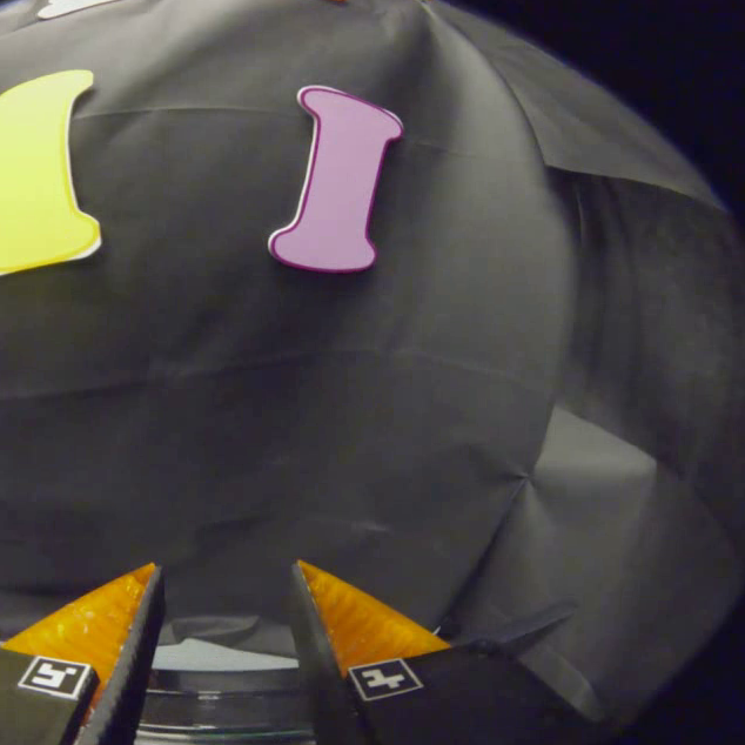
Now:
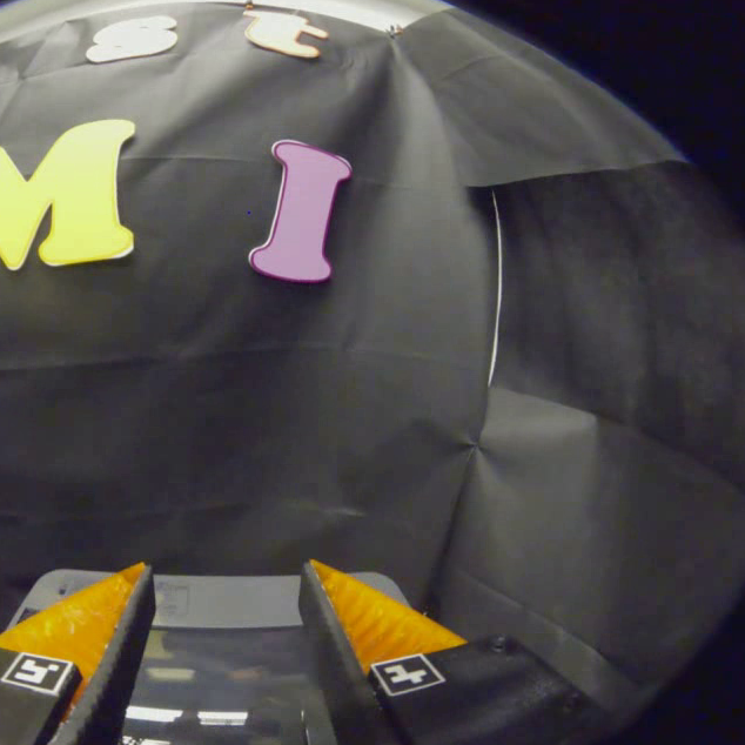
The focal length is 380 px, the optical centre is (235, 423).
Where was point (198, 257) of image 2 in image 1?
[198, 242]
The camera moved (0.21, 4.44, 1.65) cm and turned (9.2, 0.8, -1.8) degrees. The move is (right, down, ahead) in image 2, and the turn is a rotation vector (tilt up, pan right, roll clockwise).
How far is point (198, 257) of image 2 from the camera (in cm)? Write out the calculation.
Match in image 1: (198, 242)
Lens distortion: too large to triangulate
Depth by eye ≈ 37.5 cm
